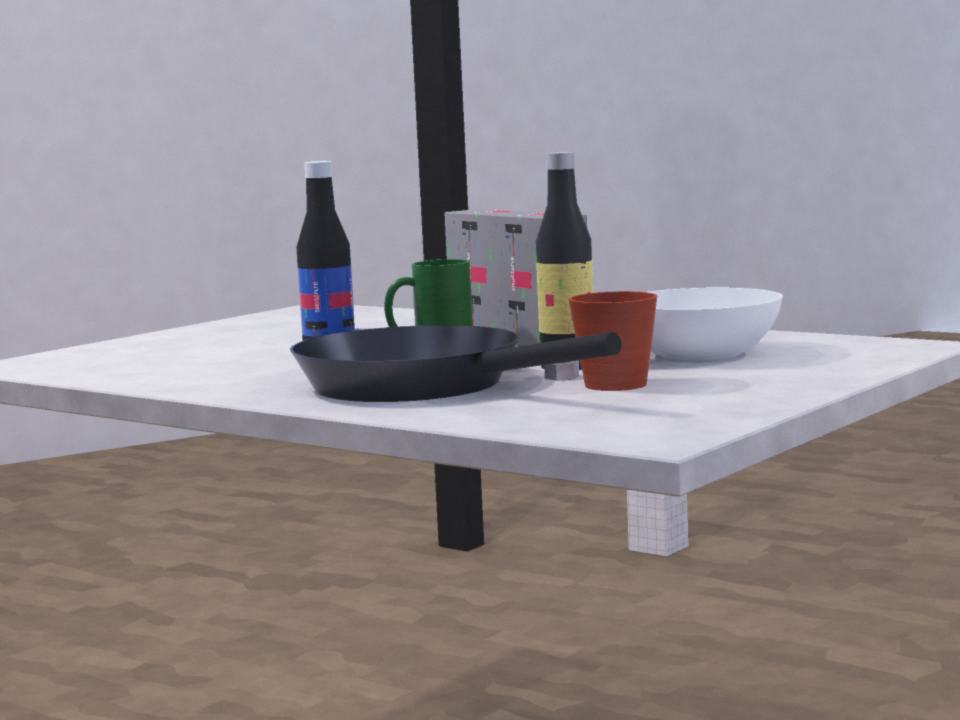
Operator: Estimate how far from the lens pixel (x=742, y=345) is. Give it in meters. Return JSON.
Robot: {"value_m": 1.71}
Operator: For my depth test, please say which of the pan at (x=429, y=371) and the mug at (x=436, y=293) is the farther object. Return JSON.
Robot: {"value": "mug"}
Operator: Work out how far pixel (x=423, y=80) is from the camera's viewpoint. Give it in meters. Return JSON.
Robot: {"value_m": 3.39}
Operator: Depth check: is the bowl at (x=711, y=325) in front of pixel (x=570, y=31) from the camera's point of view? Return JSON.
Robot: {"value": true}
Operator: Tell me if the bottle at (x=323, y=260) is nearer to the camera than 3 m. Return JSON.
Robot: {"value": true}
